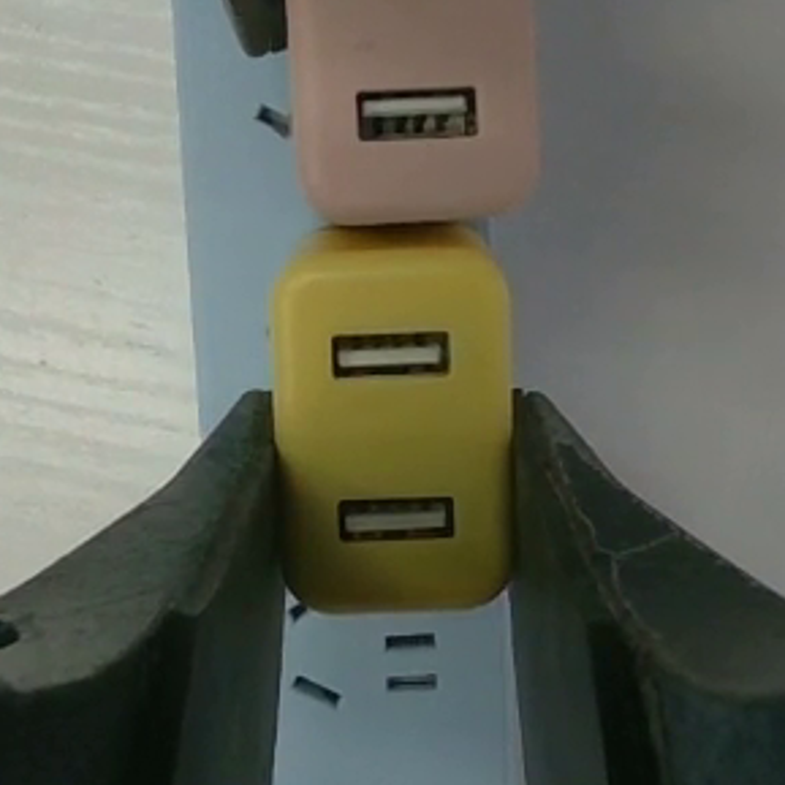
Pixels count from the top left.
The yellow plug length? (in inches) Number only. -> 1.6
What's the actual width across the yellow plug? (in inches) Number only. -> 1.0
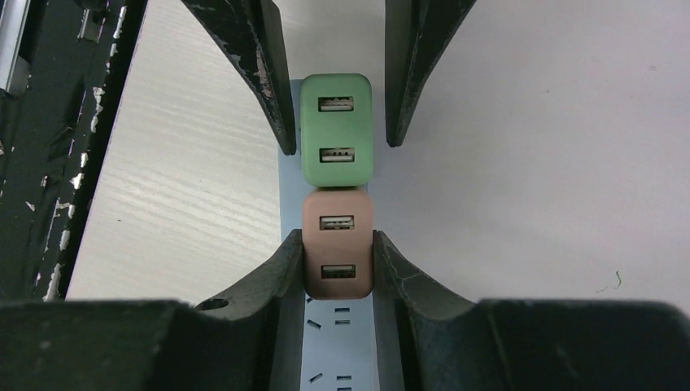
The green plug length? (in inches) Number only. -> 1.5
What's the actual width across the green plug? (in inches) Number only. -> 1.0
